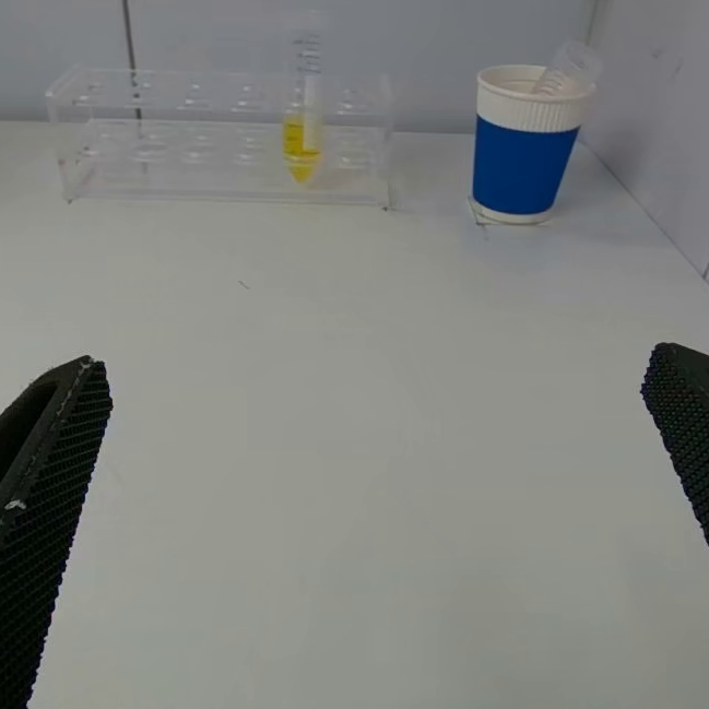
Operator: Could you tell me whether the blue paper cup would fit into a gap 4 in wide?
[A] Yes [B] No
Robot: A
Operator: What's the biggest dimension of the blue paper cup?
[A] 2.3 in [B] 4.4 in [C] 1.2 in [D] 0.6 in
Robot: B
